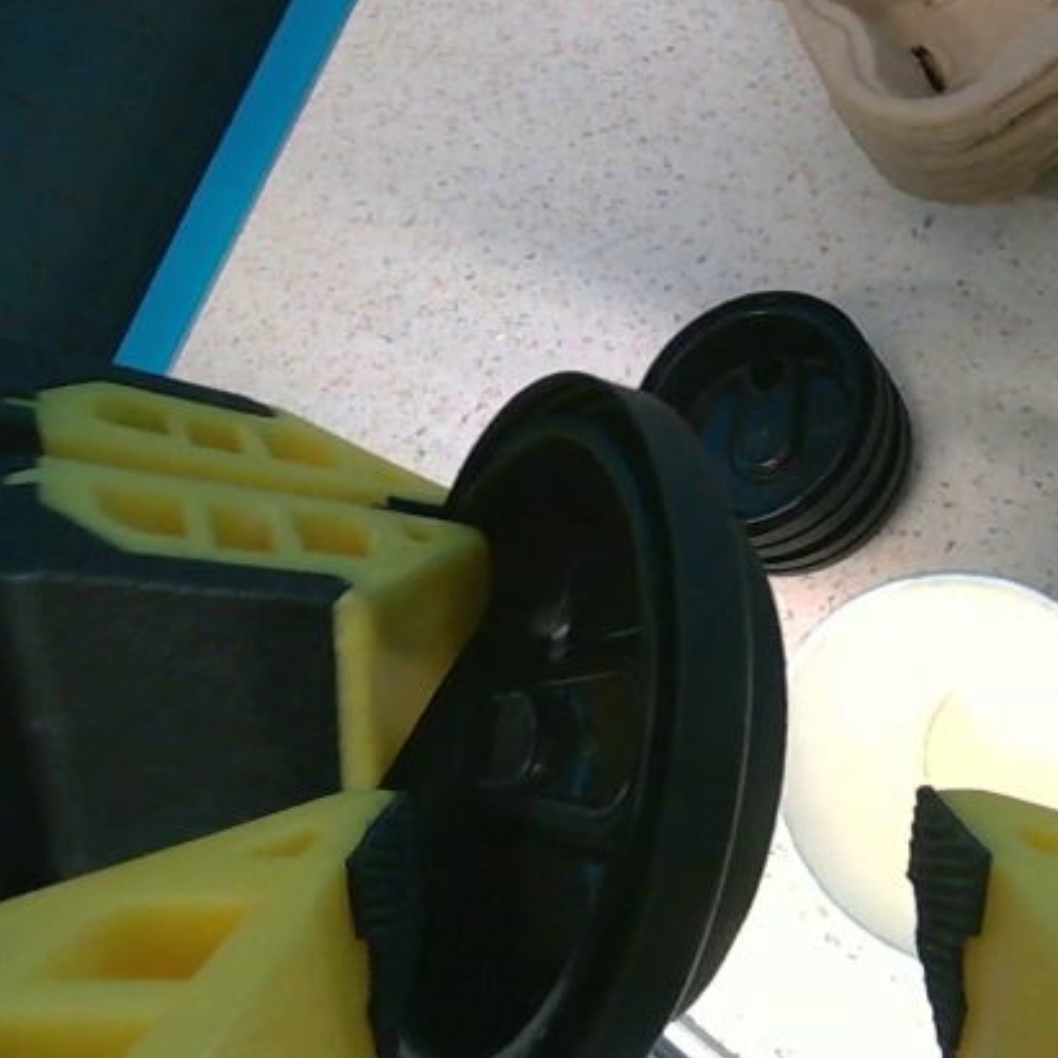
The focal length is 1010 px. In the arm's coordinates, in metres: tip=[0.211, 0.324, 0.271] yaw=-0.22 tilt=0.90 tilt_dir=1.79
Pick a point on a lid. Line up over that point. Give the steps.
Lid: pixel (619, 881)
Spot straight below the gripper: (667, 840)
Gap right in the image ≈ -0.006 m
Gap up in the image ≈ -0.003 m
Image right, in the arm's axes = (cos(yaw), sin(yaw)) = (cos(-0.22), sin(-0.22)) = (0.976, -0.218)
Image up, in the arm's axes = (-sin(yaw), cos(yaw)) = (0.218, 0.976)
Move = gap right * image right + gap up * image up = -0.006 * (0.976, -0.218) + (-0.003) * (0.218, 0.976) = (-0.007, -0.002) m
New position = tip + move = (0.211, 0.324) + (-0.007, -0.002) = (0.204, 0.322) m
Distance to move = sqrt((-0.007)^2 + (-0.002)^2) = 0.007 m
Lined up to begin with (within 0.02 m)? 0.007 < 0.02, so yes
